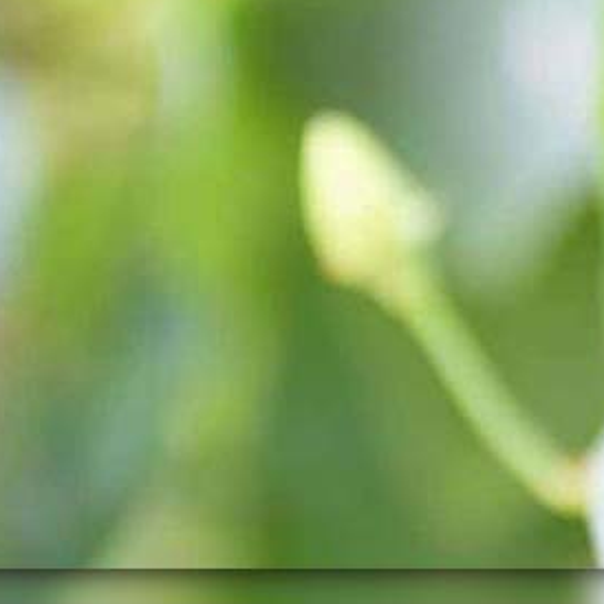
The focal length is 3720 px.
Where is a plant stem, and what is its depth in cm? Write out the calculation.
Pixel: (492, 404)
Edges: (419, 281), (574, 514)
Span in pixels = sqrt((574 - 419)^2 + (514 - 281)^2) = 280 px
True span ≈ 2.3 cm
Distance = focal length * true span / span in pixels = 3720 * 2.3 / 280 = 30.6 cm
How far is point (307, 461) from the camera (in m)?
0.301
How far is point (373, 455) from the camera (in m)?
0.304
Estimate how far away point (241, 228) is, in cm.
30.4
